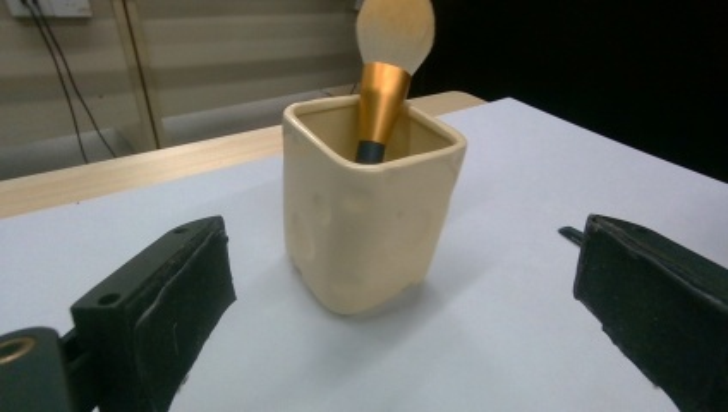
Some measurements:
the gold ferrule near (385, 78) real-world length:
4.5 cm
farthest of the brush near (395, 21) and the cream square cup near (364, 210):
the brush
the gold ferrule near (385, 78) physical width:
2.3 cm
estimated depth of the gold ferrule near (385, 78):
21.6 cm
